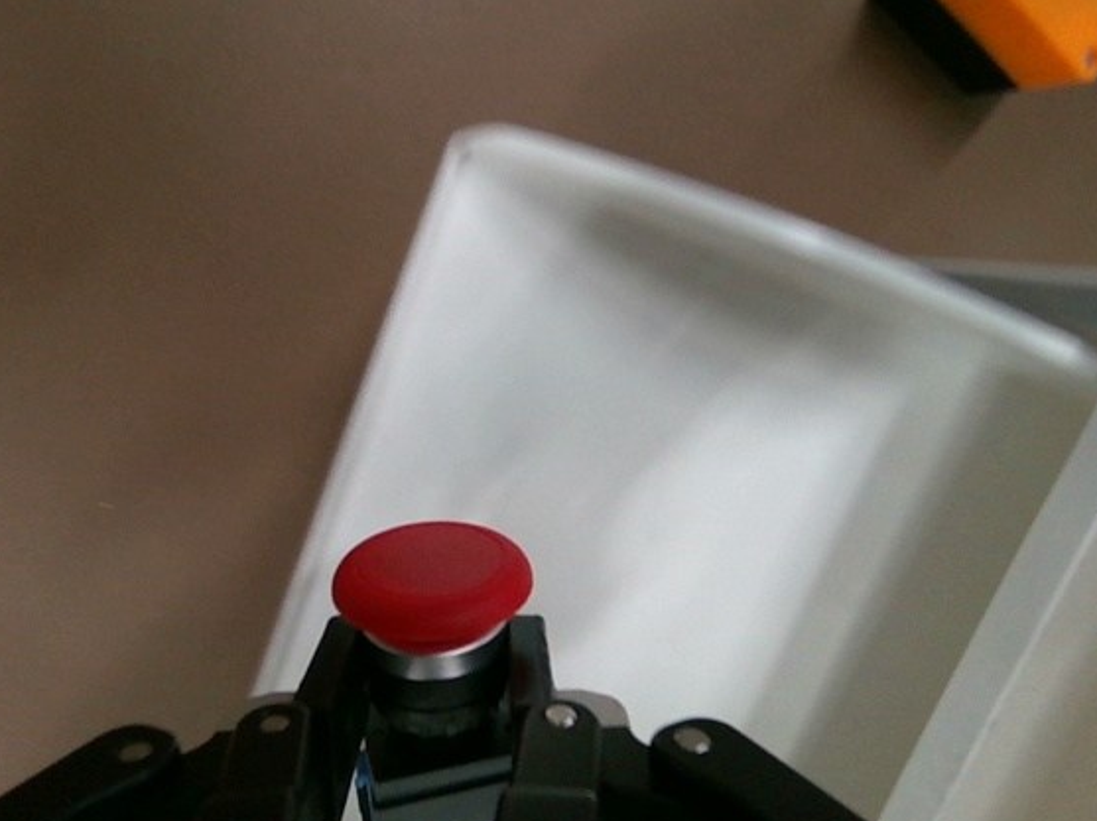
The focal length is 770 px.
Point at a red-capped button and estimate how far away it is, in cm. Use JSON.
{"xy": [426, 587], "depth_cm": 14.0}
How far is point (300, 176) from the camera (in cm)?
32.7
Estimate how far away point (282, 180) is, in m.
0.326
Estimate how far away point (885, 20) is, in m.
0.347
